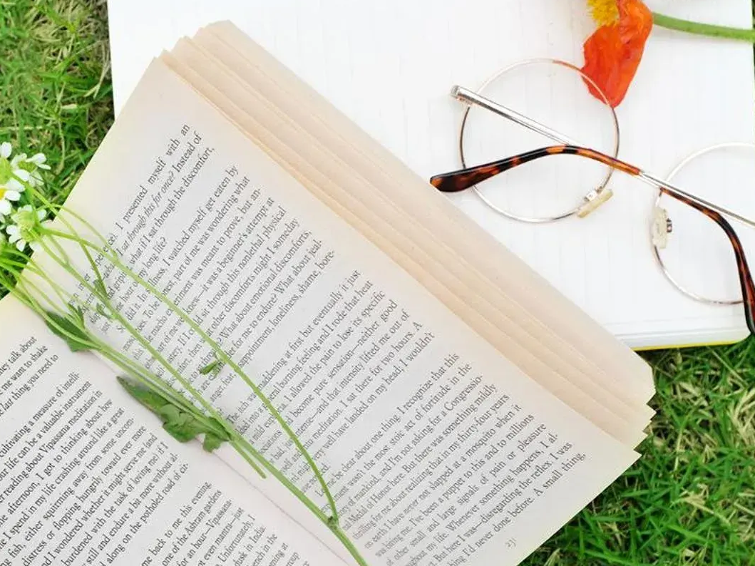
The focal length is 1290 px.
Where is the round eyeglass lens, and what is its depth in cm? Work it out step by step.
Pixel: (510, 139)
Endpoints: (533, 223), (546, 59)
Span in the image = √((546 - 533)² + (223 - 59)²) = 165 px
True span ≈ 5.4 cm
Distance = focal length · true span / span in the image = 1290 · 5.4 / 165 = 42.2 cm
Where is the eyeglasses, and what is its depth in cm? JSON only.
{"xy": [660, 217], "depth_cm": 41.8}
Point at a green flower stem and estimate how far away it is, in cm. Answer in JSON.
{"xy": [209, 407], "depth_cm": 41.0}
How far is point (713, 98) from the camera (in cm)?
42.4
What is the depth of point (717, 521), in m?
0.445
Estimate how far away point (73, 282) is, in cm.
40.7
